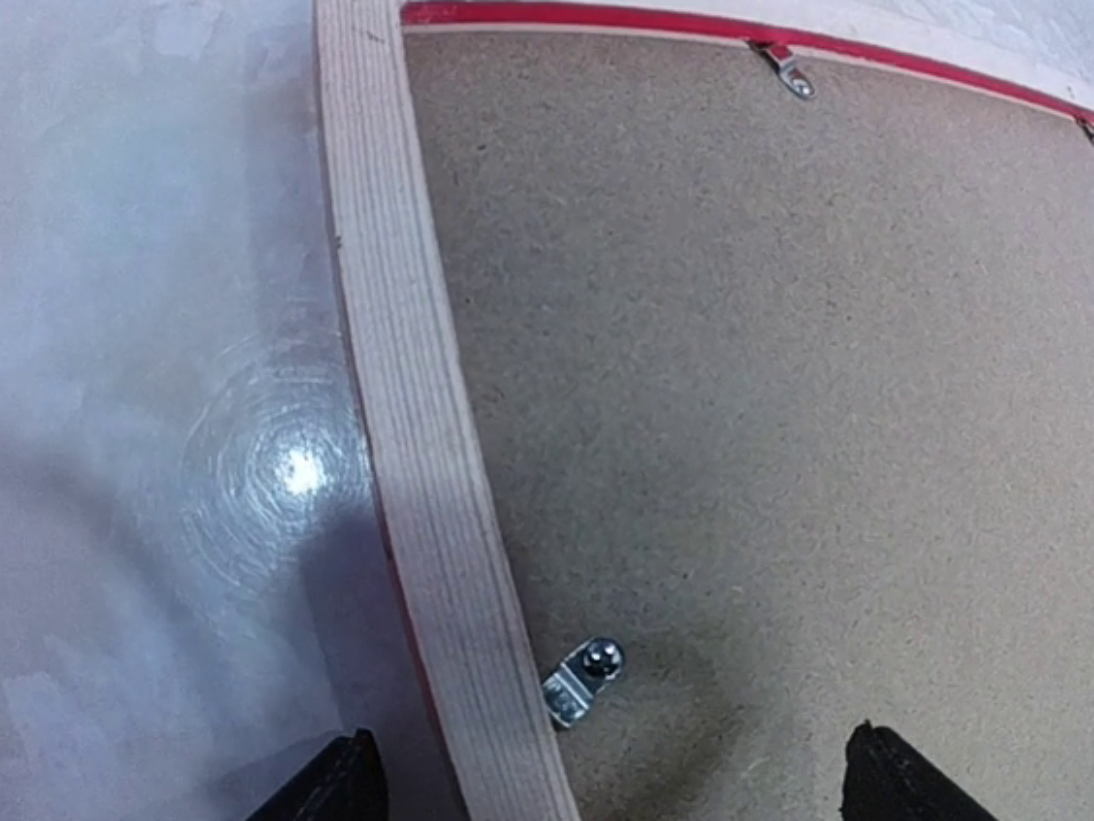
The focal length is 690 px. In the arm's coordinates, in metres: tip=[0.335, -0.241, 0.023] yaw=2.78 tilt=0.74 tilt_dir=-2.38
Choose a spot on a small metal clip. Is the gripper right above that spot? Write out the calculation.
Small metal clip: pixel (584, 678)
Spot straight below the gripper: (598, 764)
Error right in the image ≈ -0.002 m
Error up in the image ≈ 0.014 m
Image right, in the arm's axes = (cos(yaw), sin(yaw)) = (cos(2.78), sin(2.78)) = (-0.935, 0.354)
Image up, in the arm's axes = (-sin(yaw), cos(yaw)) = (-0.354, -0.935)
Move = error right × image right + error up × image up = -0.002 × (-0.935, 0.354) + 0.014 × (-0.354, -0.935) = (-0.003, -0.014) m
New position = tip + move = (0.335, -0.241) + (-0.003, -0.014) = (0.332, -0.255) m
Length of the move = √((-0.003)² + (-0.014)²) = 0.014 m
Lined up (within 0.02 m)? 0.014 < 0.02, so yes
